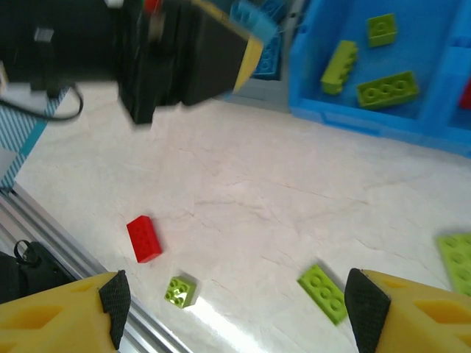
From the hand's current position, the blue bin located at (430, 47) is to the right.
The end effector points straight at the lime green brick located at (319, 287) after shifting 99 millimeters right and 190 millimeters down.
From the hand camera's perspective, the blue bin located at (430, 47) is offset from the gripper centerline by 60 millimeters up.
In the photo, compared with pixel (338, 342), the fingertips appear higher.
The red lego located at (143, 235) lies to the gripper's left.
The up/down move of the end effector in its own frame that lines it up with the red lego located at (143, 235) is 194 millimeters down.
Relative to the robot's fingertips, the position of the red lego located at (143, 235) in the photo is higher.
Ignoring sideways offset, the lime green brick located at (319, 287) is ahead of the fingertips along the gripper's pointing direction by 176 millimeters.
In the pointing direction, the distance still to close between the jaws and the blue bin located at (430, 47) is 333 millimeters.
